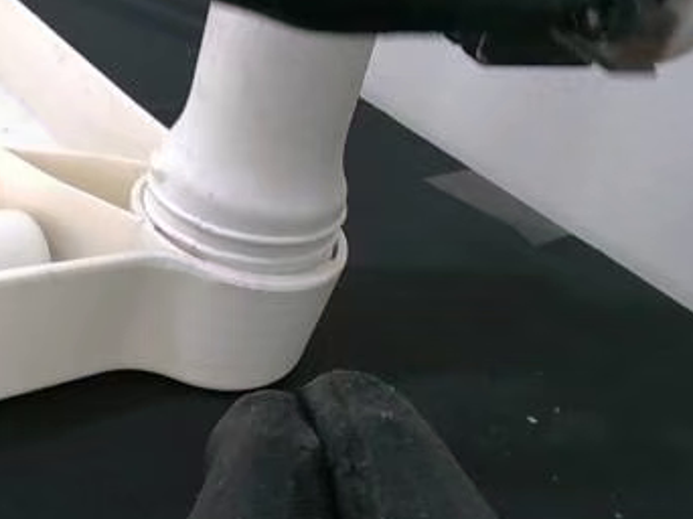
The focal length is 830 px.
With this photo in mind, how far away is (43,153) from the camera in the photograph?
0.207 metres

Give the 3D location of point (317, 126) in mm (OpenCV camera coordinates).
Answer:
(-7, -28, 183)

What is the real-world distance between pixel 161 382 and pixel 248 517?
152 mm

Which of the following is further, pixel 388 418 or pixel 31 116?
pixel 31 116

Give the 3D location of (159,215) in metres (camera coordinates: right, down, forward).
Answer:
(-0.044, -0.010, 0.193)

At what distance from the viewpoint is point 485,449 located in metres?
0.241

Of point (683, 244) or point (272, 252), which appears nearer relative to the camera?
point (272, 252)

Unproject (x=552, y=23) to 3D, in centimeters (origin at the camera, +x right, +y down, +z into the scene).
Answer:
(3.0, -3.4, 12.8)

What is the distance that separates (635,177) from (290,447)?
33.9cm

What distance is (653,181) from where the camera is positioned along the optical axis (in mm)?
383

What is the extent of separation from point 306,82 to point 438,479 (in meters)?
0.117

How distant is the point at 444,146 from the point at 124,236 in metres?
0.267

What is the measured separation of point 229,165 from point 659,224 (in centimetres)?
25.9

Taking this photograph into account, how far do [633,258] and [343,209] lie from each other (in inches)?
9.02

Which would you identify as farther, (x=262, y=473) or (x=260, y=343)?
(x=260, y=343)

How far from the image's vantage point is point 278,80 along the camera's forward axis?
0.174 meters

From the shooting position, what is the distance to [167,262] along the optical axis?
0.188m

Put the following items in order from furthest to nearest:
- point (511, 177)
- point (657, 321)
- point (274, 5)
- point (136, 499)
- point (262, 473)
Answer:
point (511, 177), point (657, 321), point (136, 499), point (274, 5), point (262, 473)

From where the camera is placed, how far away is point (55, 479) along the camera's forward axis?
0.583 ft

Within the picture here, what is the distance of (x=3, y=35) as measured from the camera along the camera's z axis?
30.0 centimetres

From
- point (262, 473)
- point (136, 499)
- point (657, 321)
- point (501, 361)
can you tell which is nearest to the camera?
point (262, 473)

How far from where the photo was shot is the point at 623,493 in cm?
24.7

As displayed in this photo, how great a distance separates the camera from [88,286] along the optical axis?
181 mm
